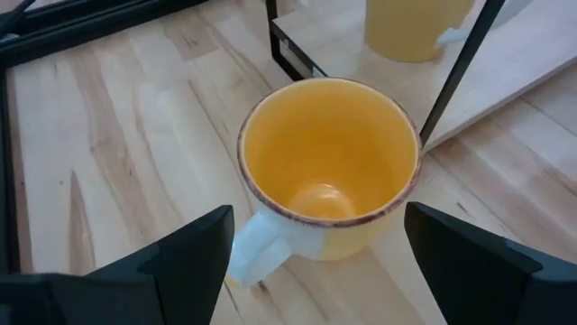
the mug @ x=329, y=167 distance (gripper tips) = 9 centimetres.
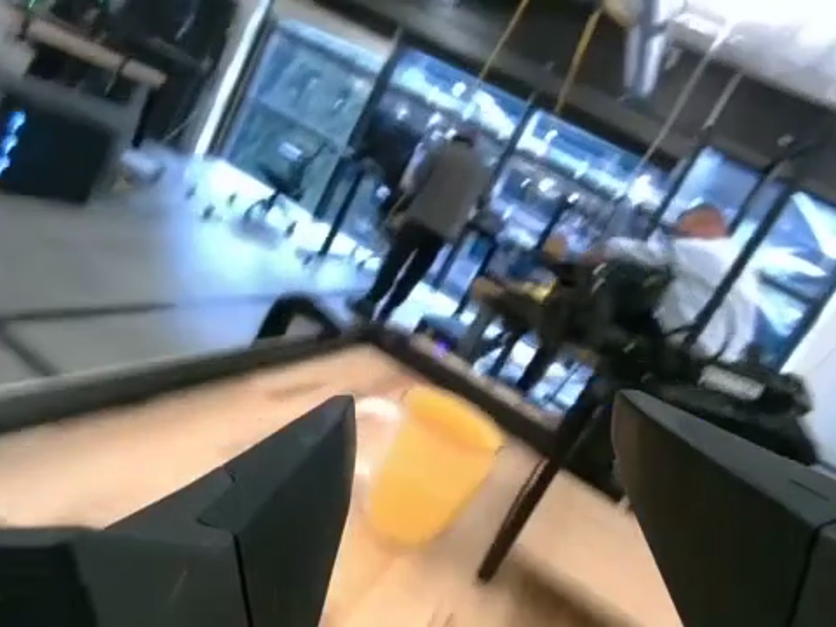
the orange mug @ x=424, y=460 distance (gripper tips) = 31 centimetres.
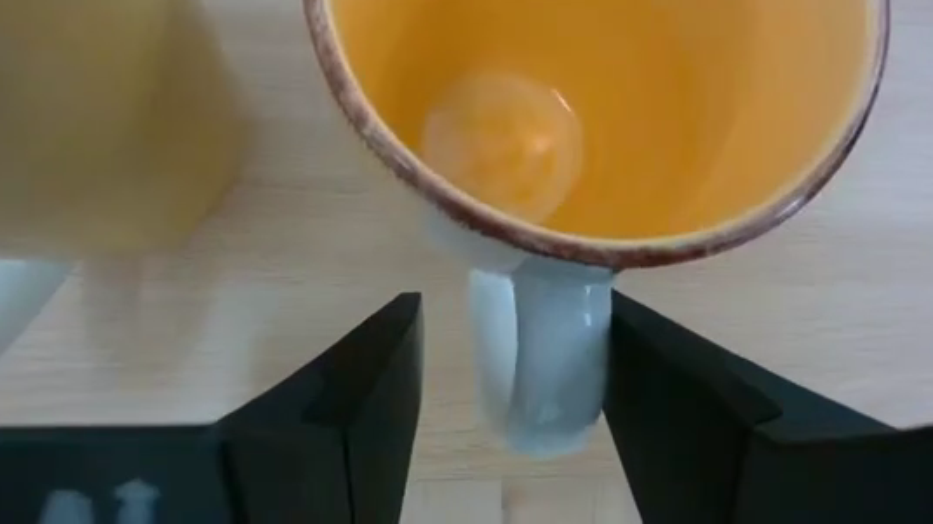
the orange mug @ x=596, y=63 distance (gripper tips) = 5 centimetres.
